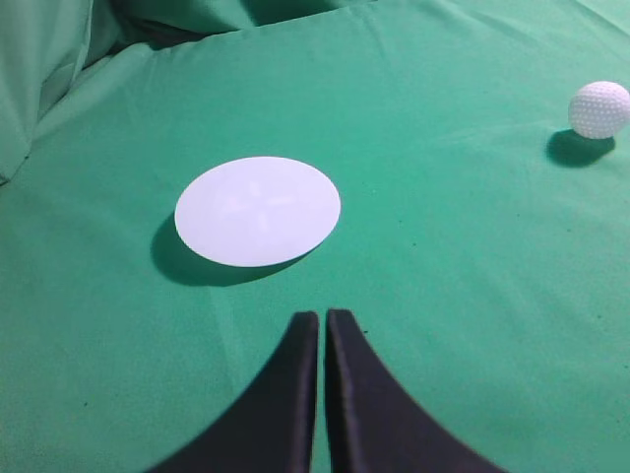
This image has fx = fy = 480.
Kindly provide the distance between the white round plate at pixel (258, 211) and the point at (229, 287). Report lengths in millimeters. Roughly 65 mm
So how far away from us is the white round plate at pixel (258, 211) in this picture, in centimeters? Roughly 34.4 cm
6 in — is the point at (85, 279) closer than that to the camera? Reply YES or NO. NO
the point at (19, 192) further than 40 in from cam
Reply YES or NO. NO
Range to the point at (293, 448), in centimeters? Roughly 6.5 cm
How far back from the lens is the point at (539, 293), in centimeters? Roughly 26.2 cm
